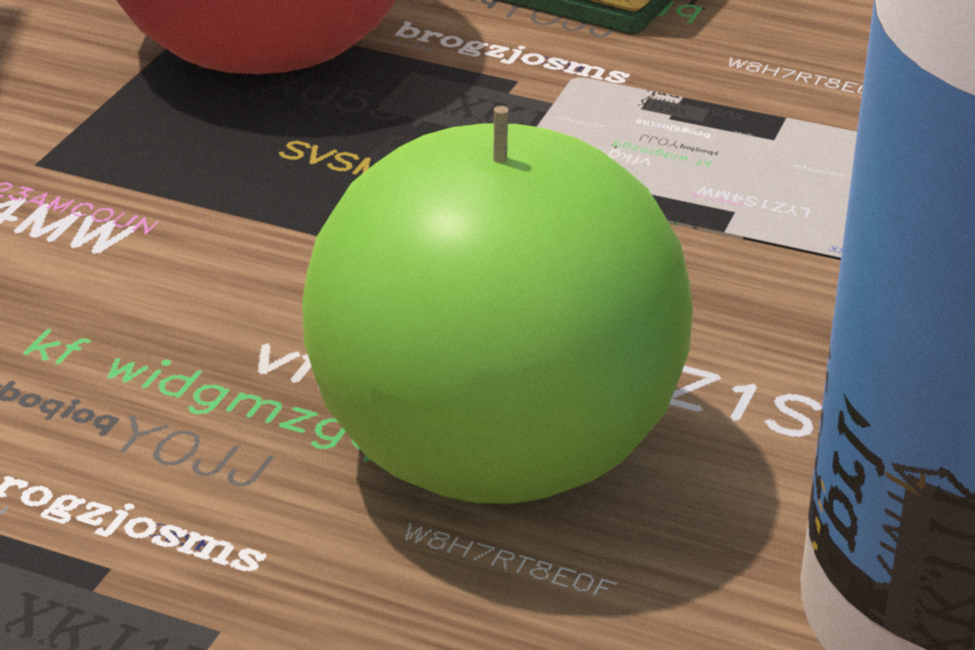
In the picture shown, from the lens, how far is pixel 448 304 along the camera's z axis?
0.375 meters

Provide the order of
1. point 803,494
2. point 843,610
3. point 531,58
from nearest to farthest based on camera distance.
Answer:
point 843,610
point 803,494
point 531,58

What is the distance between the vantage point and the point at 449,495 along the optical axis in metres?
0.402

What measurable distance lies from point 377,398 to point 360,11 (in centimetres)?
16.3

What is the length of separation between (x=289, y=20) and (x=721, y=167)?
0.347ft

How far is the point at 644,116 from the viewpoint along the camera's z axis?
20.93 inches

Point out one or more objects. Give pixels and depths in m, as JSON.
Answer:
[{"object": "card", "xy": [720, 163], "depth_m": 0.515}]

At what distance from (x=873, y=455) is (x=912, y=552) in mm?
17

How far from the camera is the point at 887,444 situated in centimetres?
35.0

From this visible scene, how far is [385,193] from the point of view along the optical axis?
390 mm

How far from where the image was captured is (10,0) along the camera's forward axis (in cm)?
57.8

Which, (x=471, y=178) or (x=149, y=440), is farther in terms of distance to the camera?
(x=149, y=440)

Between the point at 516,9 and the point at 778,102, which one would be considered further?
the point at 516,9

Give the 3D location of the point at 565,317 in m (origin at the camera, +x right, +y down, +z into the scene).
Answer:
(0.013, -0.001, 0.376)

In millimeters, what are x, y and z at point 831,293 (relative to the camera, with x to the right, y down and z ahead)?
(74, -7, 474)

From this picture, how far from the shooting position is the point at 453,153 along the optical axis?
0.393m

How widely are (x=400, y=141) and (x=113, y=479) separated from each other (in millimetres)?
135

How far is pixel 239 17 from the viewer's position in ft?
1.673
